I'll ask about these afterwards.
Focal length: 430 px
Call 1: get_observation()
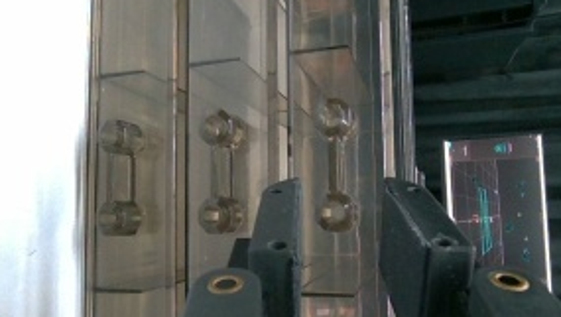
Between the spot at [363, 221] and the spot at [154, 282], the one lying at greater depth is the spot at [154, 282].
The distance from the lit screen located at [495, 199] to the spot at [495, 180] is 7 centimeters.
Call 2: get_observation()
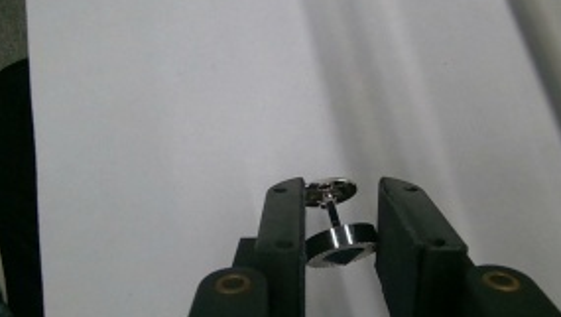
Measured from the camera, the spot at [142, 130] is 15 centimeters away.
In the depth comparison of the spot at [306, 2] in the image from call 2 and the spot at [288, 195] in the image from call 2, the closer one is the spot at [288, 195] in the image from call 2.
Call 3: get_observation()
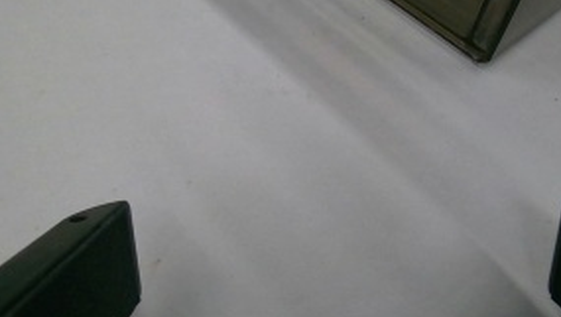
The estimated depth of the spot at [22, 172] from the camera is 12 centimeters.
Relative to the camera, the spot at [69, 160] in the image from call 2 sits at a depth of 15 centimeters.
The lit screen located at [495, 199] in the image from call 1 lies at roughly 152 centimeters from the camera.
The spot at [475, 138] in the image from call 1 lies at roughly 157 centimeters from the camera.
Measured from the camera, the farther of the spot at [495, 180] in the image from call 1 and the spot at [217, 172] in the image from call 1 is the spot at [495, 180] in the image from call 1.
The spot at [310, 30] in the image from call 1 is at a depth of 11 centimeters.
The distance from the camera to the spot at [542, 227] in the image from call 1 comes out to 147 centimeters.
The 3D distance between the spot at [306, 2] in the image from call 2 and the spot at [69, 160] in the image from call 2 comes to 10 centimeters.
